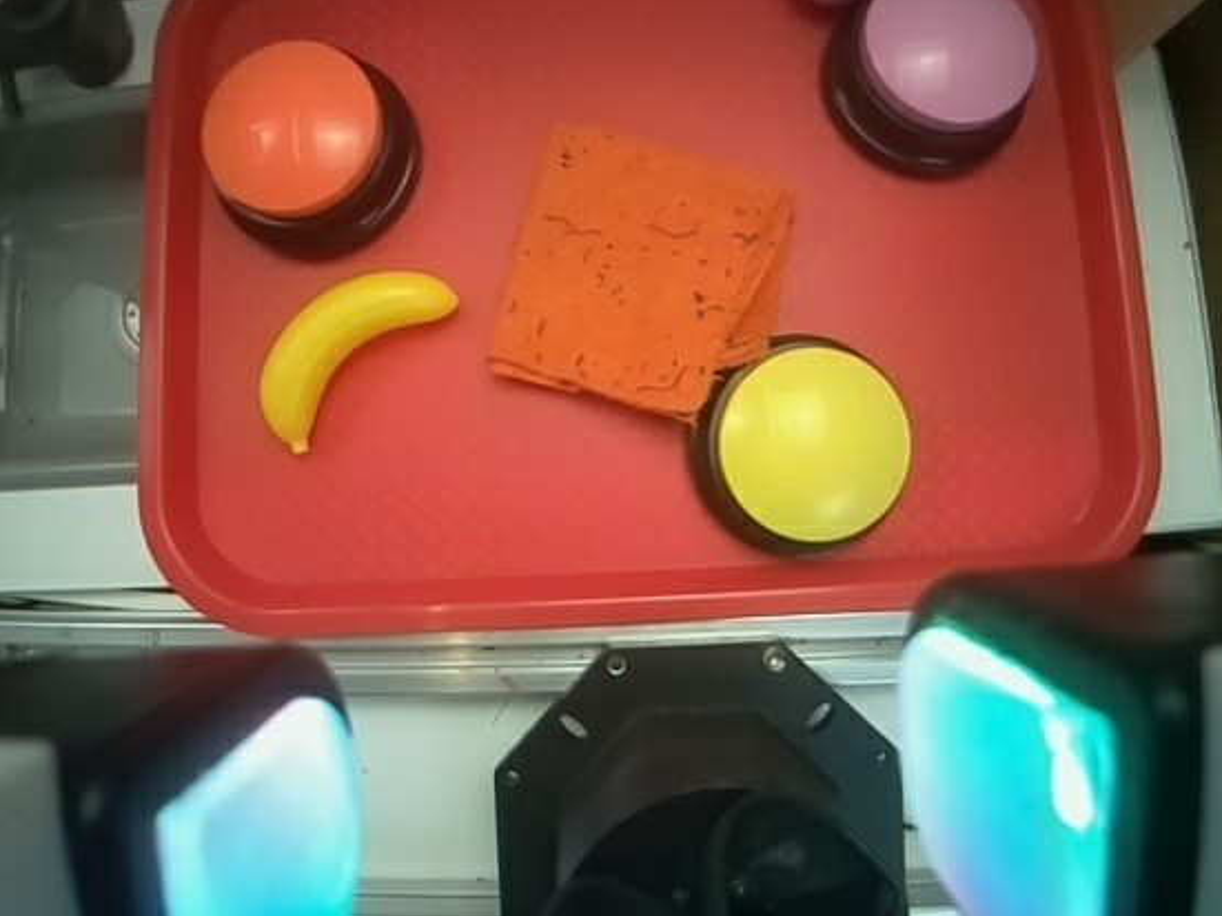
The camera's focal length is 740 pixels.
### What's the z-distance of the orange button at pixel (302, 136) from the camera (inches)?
Approx. 10.8 in.

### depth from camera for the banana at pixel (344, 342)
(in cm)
Approx. 28.6 cm.

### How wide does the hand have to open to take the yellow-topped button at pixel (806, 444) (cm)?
Approx. 7.3 cm.

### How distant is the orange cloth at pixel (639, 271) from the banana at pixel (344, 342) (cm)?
Approx. 12.0 cm.

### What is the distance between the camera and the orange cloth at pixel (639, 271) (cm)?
Approx. 28.9 cm.

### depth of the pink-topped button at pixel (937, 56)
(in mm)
Approx. 273 mm.

